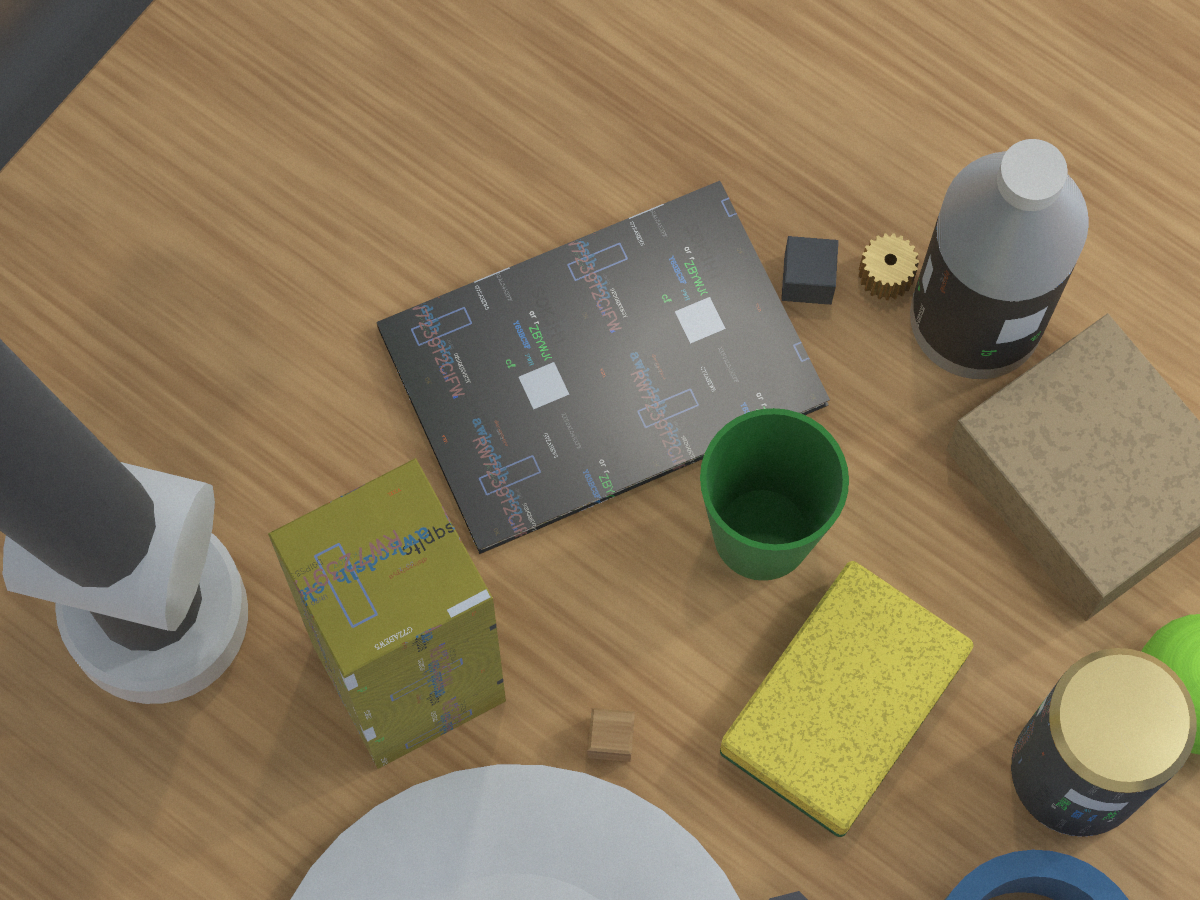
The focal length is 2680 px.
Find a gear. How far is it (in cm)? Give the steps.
Location: (888, 266)
Edges: (880, 298), (895, 237)
Span in pixels = √((895 − 880)² + (298 − 237)²) = 63 px
Real span ≈ 3.2 cm
Depth = focal length × real span / span in pixels = 2680 × 3.2 / 63 = 136.1 cm
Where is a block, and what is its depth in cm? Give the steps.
Location: (810, 270)
Edges: (807, 302), (812, 238)
Span in pixels = √((812 − 807)² + (302 − 238)²) = 64 px
Real span ≈ 3.4 cm
Depth = focal length × real span / span in pixels = 2680 × 3.4 / 64 = 142.4 cm
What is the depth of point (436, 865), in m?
1.289
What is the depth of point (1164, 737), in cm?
119.4
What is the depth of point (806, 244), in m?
1.370
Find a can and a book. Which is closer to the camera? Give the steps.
Can: pixel (1103, 742), depth ≈ 119.3 cm
Book: pixel (598, 364), depth ≈ 136.8 cm
Compare the depths: 119.3 < 136.8
Answer: can
